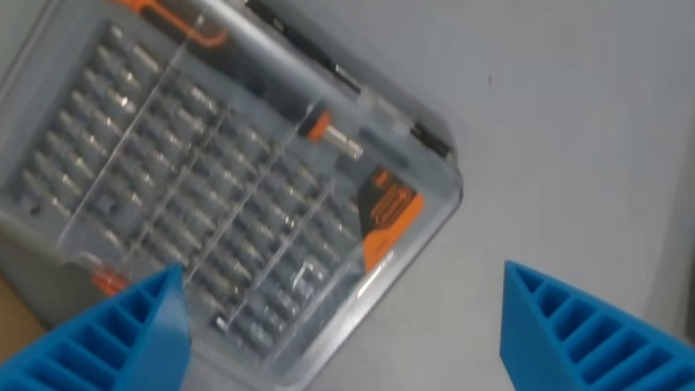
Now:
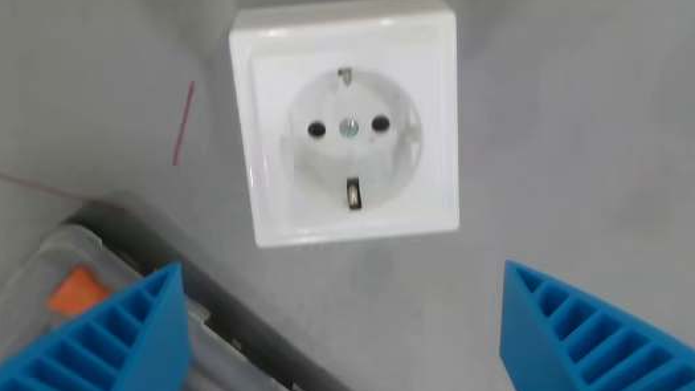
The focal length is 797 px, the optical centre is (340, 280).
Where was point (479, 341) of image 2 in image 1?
[511, 11]
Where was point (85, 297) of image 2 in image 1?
out of view
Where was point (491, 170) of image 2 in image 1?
out of view
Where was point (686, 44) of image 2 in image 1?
out of view
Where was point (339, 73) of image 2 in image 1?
out of view
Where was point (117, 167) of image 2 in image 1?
out of view
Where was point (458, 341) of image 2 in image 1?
[490, 13]
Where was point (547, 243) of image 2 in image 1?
out of view
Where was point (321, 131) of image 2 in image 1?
out of view
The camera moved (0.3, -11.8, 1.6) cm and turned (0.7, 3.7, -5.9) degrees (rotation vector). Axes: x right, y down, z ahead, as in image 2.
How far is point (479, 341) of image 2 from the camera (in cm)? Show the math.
In image 1: (511, 11)
Lens distortion: small
Without the rotation = (511, 11) rotated by (-0.7, -3.7, 5.9) degrees = (483, 41)
Parallax in y = 41 − 341 = -300 px
Pixels from centre = 41 − 280 = -239 px
Depth = (focal length × move down − pixels from centre × move ahead) ÷ parallax = (797 × (-11.8) − (-239) × 1.6) ÷ (-300) = (-9404.6 − (-382.4)) ÷ (-300) = -9022.2 ÷ (-300) = 30.1 cm
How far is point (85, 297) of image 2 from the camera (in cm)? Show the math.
In image 1: out of view, so can't triangulate
Depth ≈ 27.1 cm
